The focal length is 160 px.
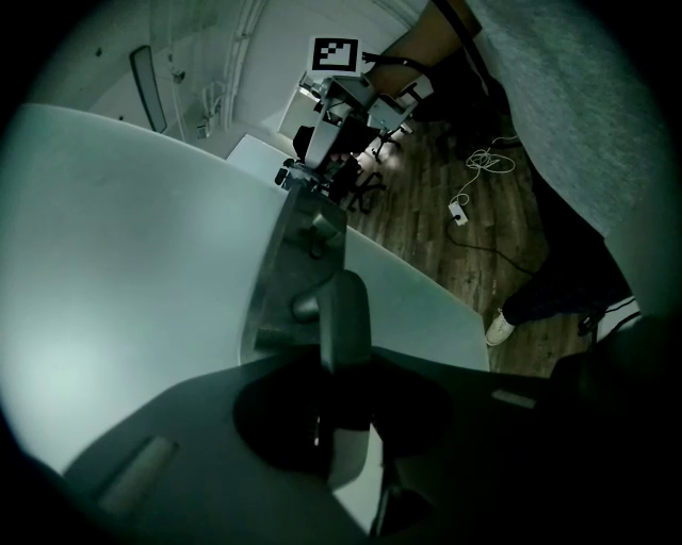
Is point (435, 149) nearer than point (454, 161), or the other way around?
point (454, 161)

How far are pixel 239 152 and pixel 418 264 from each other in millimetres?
3755

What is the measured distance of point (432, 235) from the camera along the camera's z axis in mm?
1122

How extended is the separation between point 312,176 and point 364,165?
92.2cm

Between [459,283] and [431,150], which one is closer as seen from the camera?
[459,283]

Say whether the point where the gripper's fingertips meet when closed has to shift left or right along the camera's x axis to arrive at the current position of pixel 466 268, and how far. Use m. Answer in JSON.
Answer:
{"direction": "right", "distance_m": 0.776}

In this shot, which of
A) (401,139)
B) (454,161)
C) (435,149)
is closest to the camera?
(454,161)

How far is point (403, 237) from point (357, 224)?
0.814 metres

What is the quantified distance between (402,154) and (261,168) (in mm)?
2668

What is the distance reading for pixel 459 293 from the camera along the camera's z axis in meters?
0.847

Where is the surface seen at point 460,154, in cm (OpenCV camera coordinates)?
(107.0, -102.6, 104.8)

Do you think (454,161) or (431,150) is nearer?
(454,161)

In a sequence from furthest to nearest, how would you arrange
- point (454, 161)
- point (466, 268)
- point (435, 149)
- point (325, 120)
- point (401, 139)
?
point (401, 139), point (435, 149), point (454, 161), point (466, 268), point (325, 120)

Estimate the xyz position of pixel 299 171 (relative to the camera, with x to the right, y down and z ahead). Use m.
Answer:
(-0.707, -1.704, 2.497)

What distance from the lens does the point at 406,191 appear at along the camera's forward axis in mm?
1482

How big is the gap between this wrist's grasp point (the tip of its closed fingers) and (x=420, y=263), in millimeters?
1189

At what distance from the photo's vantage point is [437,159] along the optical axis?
1253mm

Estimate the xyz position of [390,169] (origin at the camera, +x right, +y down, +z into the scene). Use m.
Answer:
(0.635, -1.277, 1.808)

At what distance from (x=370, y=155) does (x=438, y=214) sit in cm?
196.6

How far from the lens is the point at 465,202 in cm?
95.5

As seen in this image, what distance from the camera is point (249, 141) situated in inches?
101.28

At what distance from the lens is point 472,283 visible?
2.626 feet

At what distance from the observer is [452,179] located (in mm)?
1083

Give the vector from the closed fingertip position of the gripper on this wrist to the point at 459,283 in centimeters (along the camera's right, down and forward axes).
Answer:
(73.2, 3.4, 75.5)

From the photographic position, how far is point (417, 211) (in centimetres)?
130.3

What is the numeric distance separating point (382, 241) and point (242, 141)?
3553 millimetres
